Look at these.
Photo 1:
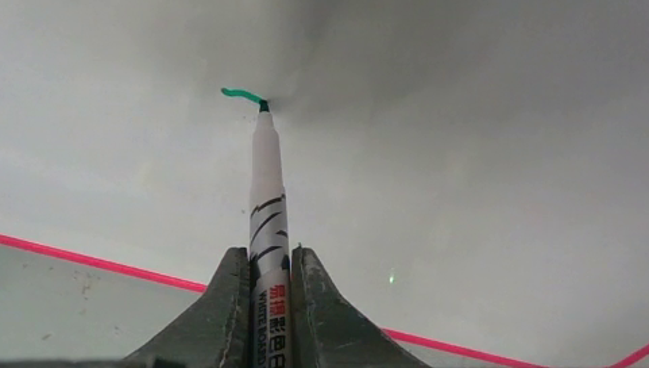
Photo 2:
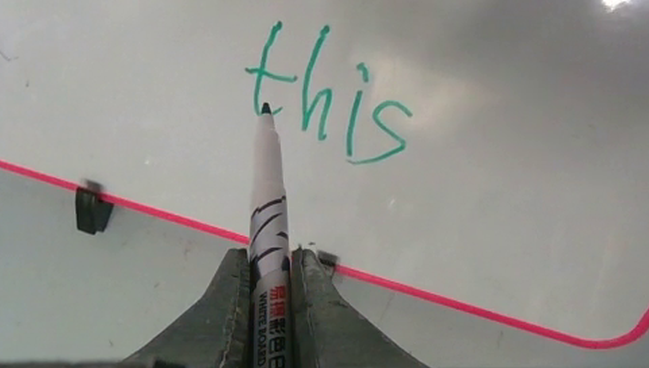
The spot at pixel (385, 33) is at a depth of 26 centimetres.
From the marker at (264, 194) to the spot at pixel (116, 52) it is 19 centimetres.
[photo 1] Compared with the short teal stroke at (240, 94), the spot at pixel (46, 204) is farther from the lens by 3 centimetres.
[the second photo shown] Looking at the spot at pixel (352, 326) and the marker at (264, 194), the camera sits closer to the spot at pixel (352, 326).
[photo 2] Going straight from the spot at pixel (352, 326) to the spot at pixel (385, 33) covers 19 centimetres.
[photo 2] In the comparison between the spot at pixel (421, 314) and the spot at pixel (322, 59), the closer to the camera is the spot at pixel (322, 59).
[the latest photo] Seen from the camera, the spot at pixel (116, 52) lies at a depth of 30 centimetres.
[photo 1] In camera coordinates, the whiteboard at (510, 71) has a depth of 17 centimetres.
